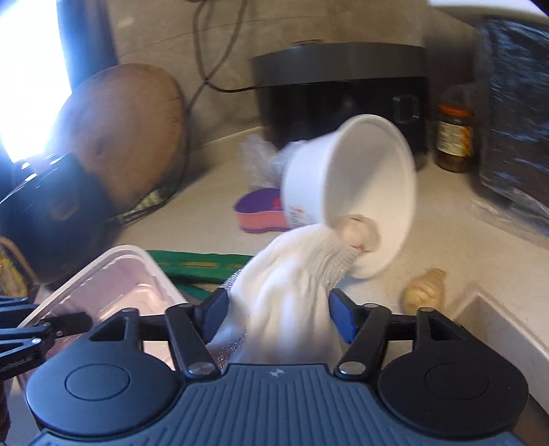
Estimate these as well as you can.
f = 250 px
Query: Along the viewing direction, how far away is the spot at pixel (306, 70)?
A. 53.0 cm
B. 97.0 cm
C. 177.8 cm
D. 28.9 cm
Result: D
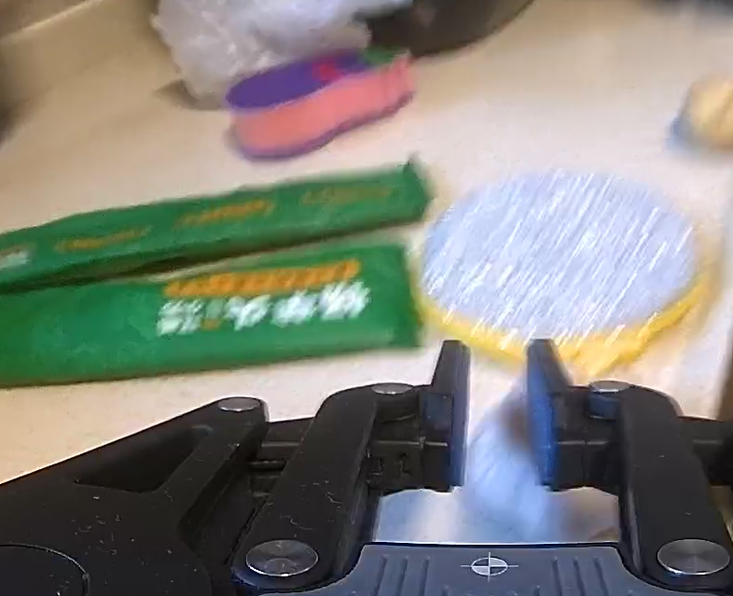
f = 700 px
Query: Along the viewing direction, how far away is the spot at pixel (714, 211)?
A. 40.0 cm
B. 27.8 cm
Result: B
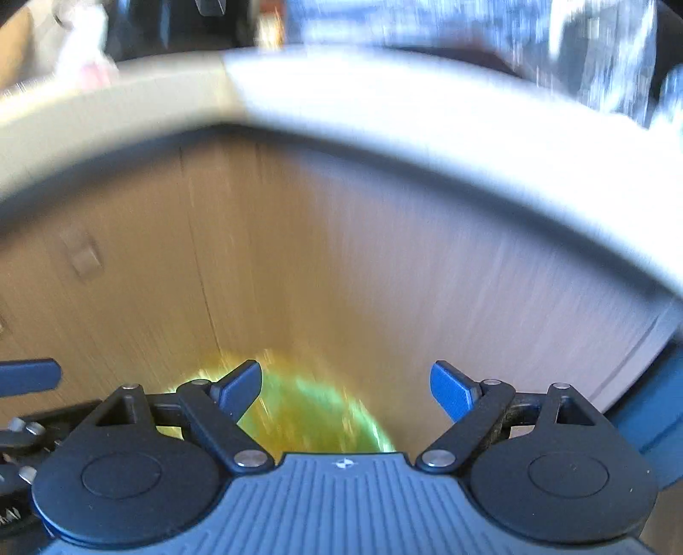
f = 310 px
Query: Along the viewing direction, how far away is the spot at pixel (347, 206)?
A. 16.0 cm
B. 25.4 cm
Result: B
